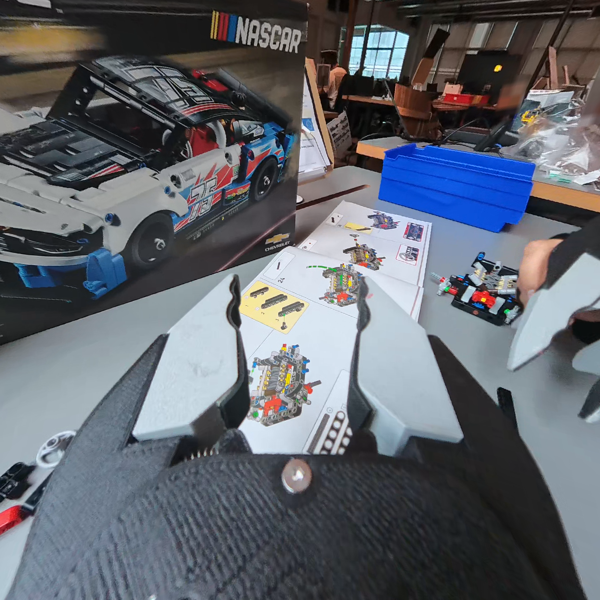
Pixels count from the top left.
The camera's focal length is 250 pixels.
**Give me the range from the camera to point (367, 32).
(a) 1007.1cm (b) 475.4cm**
b

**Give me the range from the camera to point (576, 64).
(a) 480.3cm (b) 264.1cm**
a

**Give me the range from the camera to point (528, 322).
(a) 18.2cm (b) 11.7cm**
a

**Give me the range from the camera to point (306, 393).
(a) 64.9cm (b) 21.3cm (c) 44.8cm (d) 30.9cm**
b

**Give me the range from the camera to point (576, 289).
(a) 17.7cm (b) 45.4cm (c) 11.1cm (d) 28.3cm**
a

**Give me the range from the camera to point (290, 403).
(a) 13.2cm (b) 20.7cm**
b

